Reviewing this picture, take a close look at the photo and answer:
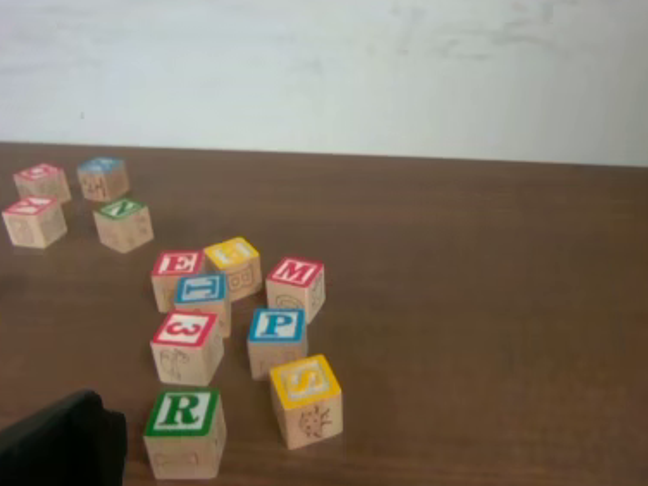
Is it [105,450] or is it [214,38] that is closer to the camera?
[105,450]

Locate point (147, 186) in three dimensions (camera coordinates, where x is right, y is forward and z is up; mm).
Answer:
(-172, 568, 56)

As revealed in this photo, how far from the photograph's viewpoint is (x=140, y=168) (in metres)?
0.61

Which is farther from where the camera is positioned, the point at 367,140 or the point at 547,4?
the point at 367,140

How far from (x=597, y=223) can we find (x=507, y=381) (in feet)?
0.76

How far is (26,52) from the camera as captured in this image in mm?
617

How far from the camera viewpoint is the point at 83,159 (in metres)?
0.63

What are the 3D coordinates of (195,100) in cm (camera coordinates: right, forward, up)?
(-13.8, 62.0, 15.5)

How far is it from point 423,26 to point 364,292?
11.61 inches

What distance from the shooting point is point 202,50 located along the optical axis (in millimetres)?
589

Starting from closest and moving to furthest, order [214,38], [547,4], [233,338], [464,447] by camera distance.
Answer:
[464,447] < [233,338] < [547,4] < [214,38]

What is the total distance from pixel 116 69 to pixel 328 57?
229 millimetres

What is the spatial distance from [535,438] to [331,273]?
193 mm

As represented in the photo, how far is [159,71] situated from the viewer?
23.95 inches

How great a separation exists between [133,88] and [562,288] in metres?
0.48

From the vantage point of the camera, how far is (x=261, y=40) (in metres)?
0.57

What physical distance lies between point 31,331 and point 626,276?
1.402ft

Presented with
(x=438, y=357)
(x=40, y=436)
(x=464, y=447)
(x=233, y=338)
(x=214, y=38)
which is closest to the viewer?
(x=40, y=436)

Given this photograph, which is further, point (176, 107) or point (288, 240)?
point (176, 107)

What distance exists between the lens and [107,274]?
0.44 meters

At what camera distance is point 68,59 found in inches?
24.19

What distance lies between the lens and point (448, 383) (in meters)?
0.33

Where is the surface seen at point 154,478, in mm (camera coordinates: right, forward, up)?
(-82, 288, -115)
